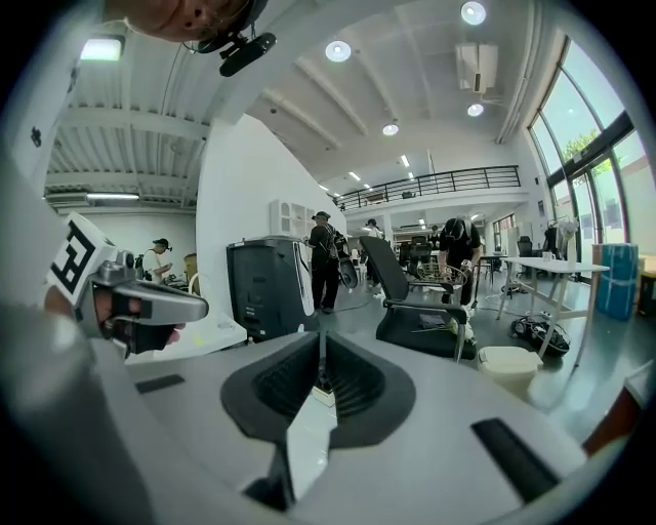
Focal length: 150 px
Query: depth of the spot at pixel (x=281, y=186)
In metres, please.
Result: 2.78 m
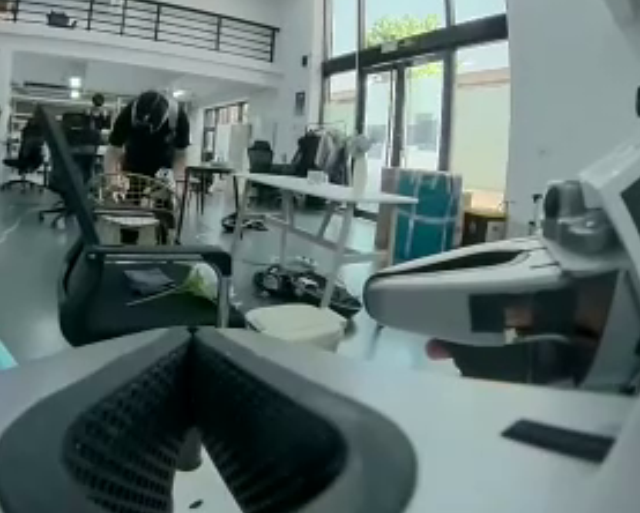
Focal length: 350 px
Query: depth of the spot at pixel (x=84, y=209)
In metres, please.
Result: 0.64 m
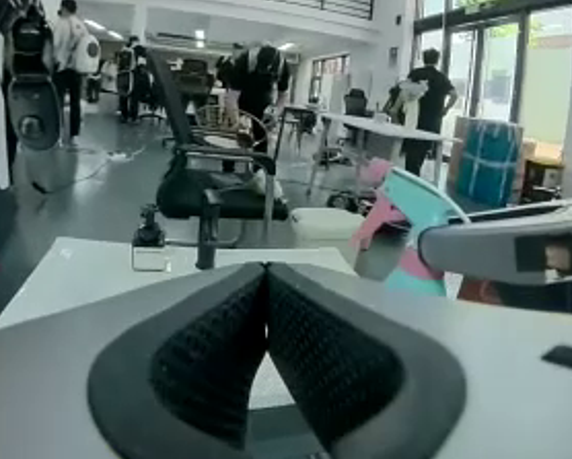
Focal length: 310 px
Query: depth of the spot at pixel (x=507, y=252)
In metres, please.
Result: 0.16 m
